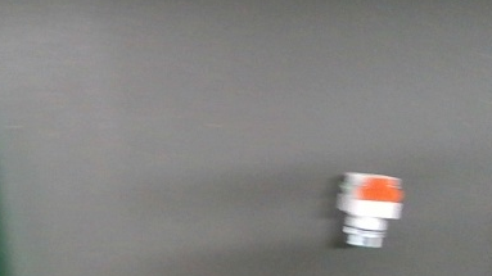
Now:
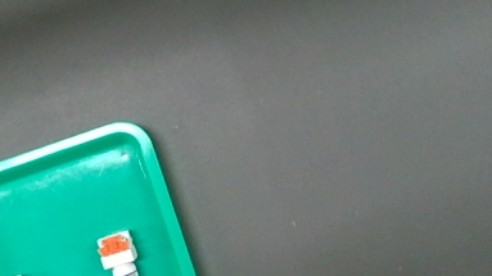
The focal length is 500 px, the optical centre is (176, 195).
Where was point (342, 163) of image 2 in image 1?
[220, 220]
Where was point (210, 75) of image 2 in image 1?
[72, 64]
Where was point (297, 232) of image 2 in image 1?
out of view
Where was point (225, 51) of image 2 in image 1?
[99, 38]
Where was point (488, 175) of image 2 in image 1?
[386, 269]
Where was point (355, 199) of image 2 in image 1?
[226, 267]
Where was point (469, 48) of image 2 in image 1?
[405, 113]
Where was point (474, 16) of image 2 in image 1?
[421, 74]
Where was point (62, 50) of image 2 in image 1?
out of view
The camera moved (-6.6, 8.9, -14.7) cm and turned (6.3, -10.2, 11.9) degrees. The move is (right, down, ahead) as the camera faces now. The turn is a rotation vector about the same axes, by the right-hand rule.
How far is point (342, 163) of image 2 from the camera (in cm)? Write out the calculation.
Match in image 1: (220, 220)
Lens distortion: small
Corrected for the turn = (220, 220) rotated by (-6.3, 10.2, -11.9) degrees = (323, 258)
Disparity in y = 258 - 163 = 95 px
Pixels from centre = 258 - 195 = 63 px
Depth = (focal length * move down - pixels from centre * move ahead) / disparity = (500 * 8.9 - 63 * (-14.7)) / 95 = (4450 - (-926.1)) / 95 = 5376.1 / 95 = 56.6 cm
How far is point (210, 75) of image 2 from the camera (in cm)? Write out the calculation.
Match in image 1: (72, 64)
Lens distortion: small
Corrected for the turn = (72, 64) rotated by (-6.3, 10.2, -11.9) degrees = (145, 138)
Disparity in x = 145 - 210 = -65 px
Pixels from centre = 145 - 176 = -31 px
Depth = (focal length * move right - pixels from centre * move ahead) / disparity = (500 * (-6.6) - (-31) * (-14.7)) / (-65) = (-3300 - 455.7) / (-65) = -3755.7 / (-65) = 57.8 cm
